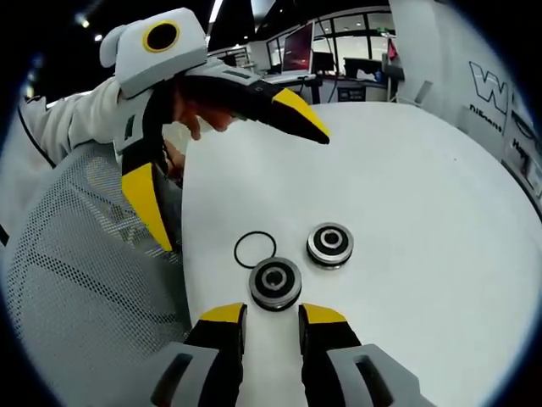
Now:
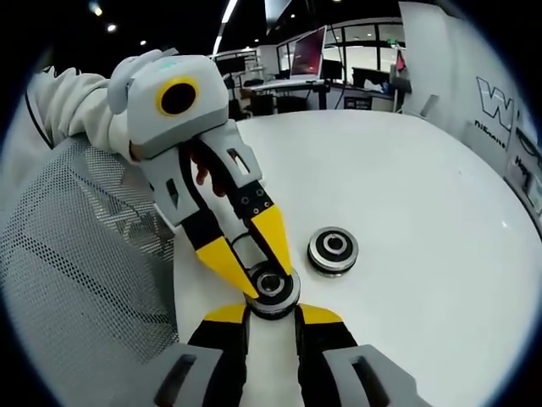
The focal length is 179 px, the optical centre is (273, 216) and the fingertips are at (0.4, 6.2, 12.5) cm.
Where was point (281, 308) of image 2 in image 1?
[284, 300]
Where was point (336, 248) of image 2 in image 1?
[332, 242]
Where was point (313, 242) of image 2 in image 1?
[311, 237]
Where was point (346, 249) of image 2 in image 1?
[342, 243]
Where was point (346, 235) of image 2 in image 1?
[342, 230]
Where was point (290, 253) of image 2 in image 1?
[290, 248]
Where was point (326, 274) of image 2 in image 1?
[325, 267]
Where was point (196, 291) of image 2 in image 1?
[206, 288]
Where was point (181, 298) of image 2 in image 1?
[192, 295]
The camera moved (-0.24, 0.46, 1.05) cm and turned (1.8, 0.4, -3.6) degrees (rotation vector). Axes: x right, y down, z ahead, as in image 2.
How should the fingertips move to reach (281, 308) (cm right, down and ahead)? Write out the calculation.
Match in image 1: (284, 300)
Lens distortion: small
Without the rotation = (284, 300) rotated by (-1.8, -0.4, 3.6) degrees = (277, 307)
Parallax in x = 277 - 281 = -4 px, too small to triangulate
Depth ~ 10.9 cm
Right of the camera ~ 0.6 cm
Down from the camera ~ 6.2 cm
From the fingertips = (right, down, depth) - fingertips = (0.6, 6.2, 10.9) - (0.4, 6.2, 12.5) = (0.2, 0.0, -1.6) cm
Would closing now pinch that exact spot? yes
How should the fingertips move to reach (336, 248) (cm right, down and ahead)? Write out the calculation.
Match in image 1: (332, 242)
Lens distortion: small
Without the rotation = (332, 242) rotated by (-1.8, -0.4, 3.6) degrees = (329, 251)
Parallax in x = 329 - 336 = -7 px, too small to triangulate
Depth ~ 13.7 cm
Right of the camera ~ 5.1 cm
Down from the camera ~ 2.5 cm
From the fingertips = (right, down, depth) - fingertips = (5.1, 2.5, 13.7) - (0.4, 6.2, 12.5) = (4.7, -3.7, 1.2) cm
Would closing now pinch that exact spot? no
